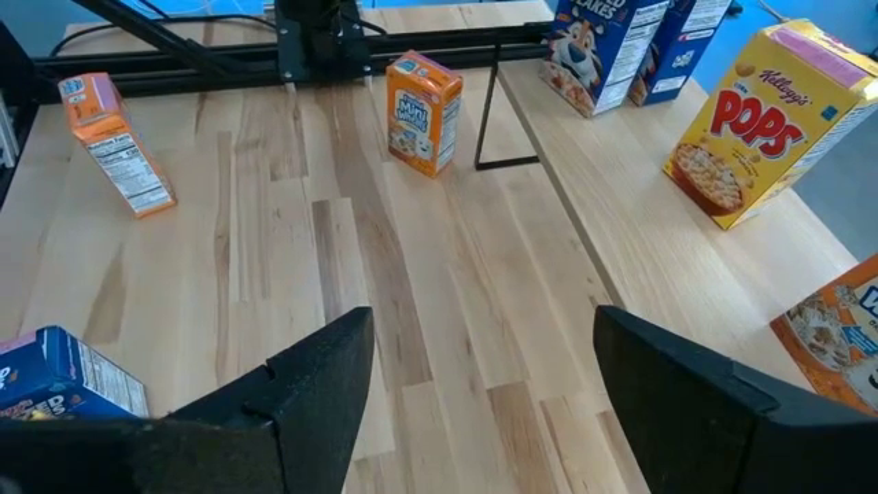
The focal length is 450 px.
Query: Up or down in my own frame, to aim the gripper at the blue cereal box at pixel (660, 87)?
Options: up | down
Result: up
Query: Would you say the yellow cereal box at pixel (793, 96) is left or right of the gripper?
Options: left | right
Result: right
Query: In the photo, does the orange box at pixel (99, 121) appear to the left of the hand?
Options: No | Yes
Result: Yes
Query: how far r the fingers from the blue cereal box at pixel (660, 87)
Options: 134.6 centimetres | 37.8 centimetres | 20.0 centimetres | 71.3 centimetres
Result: 37.8 centimetres
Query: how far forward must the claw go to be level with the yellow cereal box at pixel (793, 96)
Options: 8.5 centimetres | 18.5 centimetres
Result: 18.5 centimetres
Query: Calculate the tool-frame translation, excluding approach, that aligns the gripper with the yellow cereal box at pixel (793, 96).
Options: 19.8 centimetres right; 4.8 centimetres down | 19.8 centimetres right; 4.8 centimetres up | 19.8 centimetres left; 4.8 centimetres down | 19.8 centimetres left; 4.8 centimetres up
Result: 19.8 centimetres right; 4.8 centimetres up
